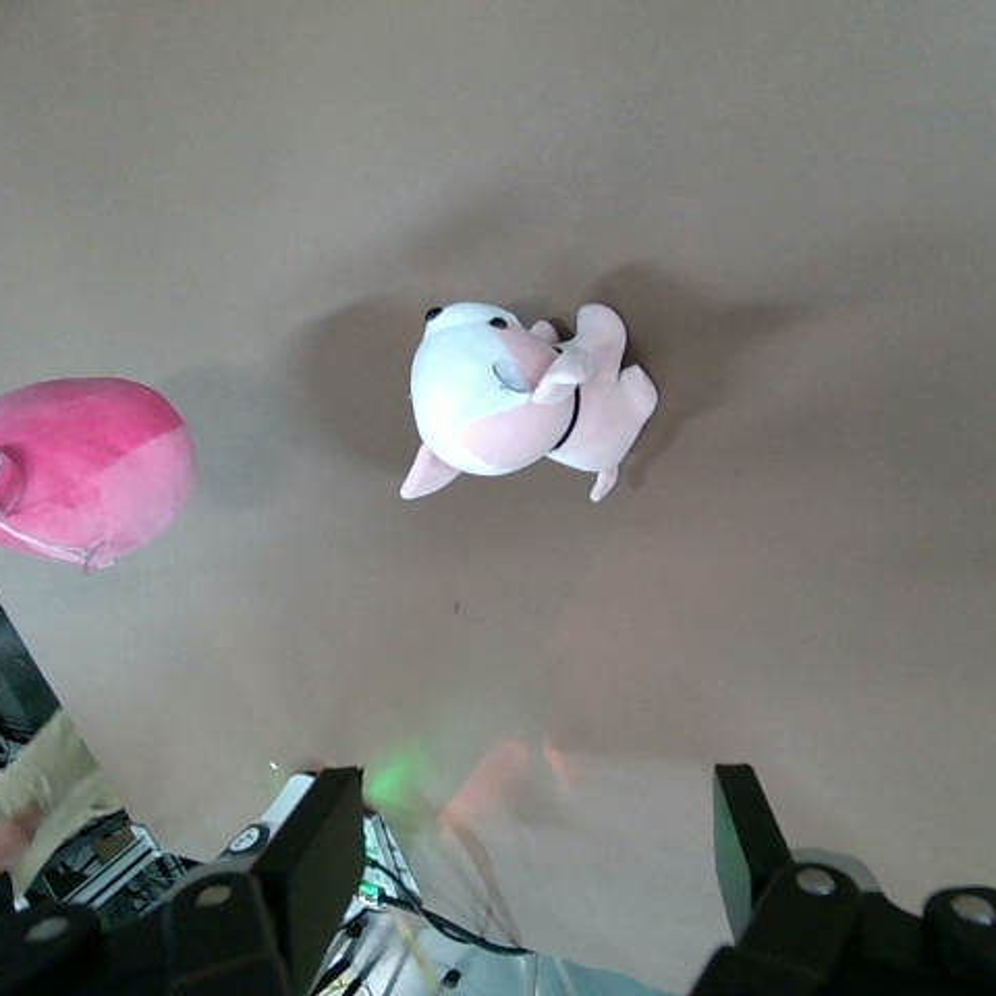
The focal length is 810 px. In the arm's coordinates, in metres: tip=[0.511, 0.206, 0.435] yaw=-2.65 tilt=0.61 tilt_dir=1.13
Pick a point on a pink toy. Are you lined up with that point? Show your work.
Pink toy: at (505, 395)
Spot straight below the gripper: (904, 322)
Error right in the image: about -0.200 m
Error up in the image: about -0.032 m
Image right, in the arm's axes = (cos(yaw), sin(yaw)) = (cos(-2.65), sin(-2.65)) = (-0.882, -0.472)
Image up, in the arm's axes = (-sin(yaw), cos(yaw)) = (0.472, -0.882)
Move = error right * image right + error up * image up = -0.200 * (-0.882, -0.472) + (-0.032) * (0.472, -0.882) = (0.161, 0.123) m
Target = tip + move = (0.511, 0.206) + (0.161, 0.123) = (0.672, 0.329) m
Length of the move = sqrt(0.161^2 + 0.123^2) = 0.203 m
Lined up (within 0.02 m)? 0.203 >= 0.02, so no
